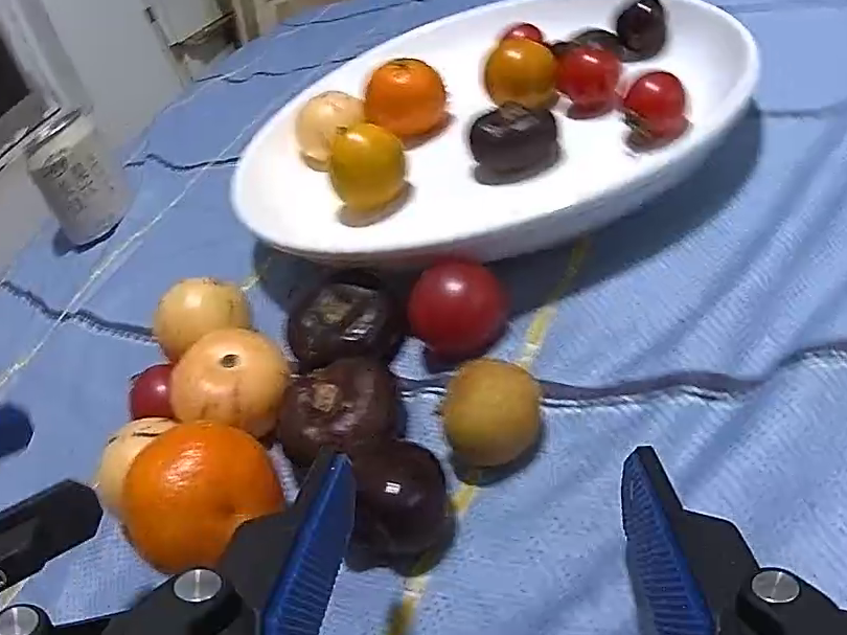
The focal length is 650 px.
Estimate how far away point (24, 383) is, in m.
0.296
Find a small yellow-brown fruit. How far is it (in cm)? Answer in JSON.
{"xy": [491, 409], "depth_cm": 16.5}
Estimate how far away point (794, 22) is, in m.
0.345
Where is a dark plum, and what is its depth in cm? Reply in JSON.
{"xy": [398, 503], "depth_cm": 14.6}
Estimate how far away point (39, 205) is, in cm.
120.3
